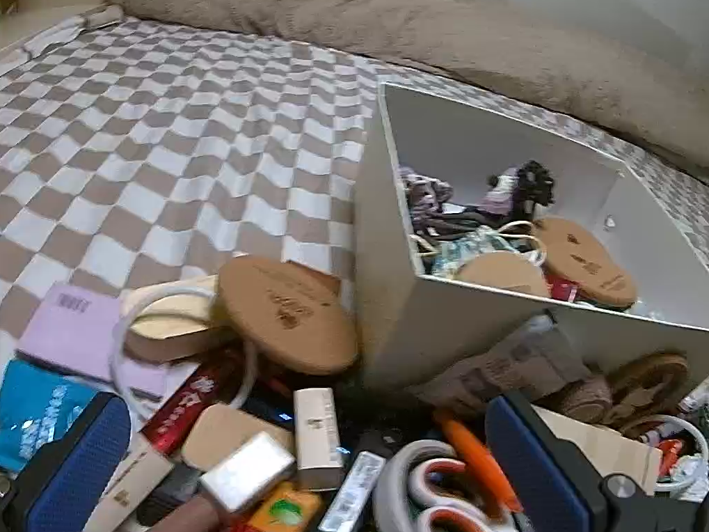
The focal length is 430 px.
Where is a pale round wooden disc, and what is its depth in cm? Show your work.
Position in the image: (275, 303)
Opposite edges: (230, 260), (346, 367)
Apparent size = sqrt((346 - 230)^2 + (367 - 260)^2) = 158 px
Actual size: about 9.5 cm
Distance = focal length * actual size / apparent size = 430 * 9.5 / 158 = 25.9 cm
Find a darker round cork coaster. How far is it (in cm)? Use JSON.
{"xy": [580, 259], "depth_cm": 31.2}
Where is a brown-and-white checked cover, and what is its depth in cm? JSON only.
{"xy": [143, 152], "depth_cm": 40.0}
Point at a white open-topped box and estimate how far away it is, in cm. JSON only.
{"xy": [418, 322], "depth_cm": 19.7}
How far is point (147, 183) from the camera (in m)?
0.368
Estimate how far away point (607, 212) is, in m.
0.407
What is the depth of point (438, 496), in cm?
17.0
